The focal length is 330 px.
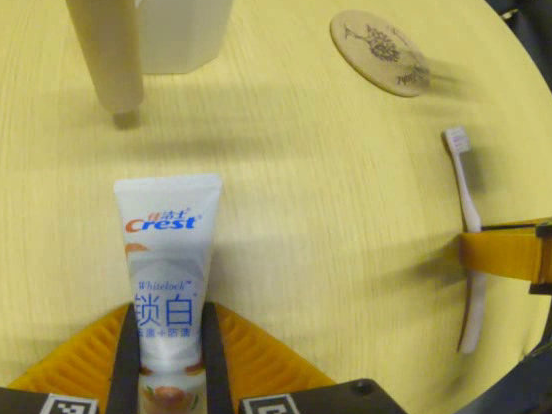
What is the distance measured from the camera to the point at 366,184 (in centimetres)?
19.3

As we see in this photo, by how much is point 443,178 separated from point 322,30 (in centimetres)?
16.2

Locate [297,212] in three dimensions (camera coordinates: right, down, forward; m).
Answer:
(0.012, 0.003, 0.172)

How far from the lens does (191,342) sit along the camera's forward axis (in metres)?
0.113

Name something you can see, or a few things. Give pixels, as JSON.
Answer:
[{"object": "toothpaste", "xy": [168, 257]}]

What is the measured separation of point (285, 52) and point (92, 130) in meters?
0.144

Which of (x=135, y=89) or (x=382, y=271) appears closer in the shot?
(x=135, y=89)

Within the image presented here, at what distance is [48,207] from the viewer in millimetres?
126

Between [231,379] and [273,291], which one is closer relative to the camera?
[231,379]

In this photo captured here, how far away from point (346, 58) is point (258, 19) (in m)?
0.075

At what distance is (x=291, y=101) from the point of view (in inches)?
7.42

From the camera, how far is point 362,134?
20.2cm

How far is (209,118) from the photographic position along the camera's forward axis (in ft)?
0.547

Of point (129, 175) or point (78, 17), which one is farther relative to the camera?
point (129, 175)

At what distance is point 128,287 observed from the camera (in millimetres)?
134

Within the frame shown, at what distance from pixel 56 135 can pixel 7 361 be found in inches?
5.74

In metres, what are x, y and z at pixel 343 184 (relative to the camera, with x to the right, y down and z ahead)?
(0.041, -0.014, 0.186)

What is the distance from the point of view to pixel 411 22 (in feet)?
0.942
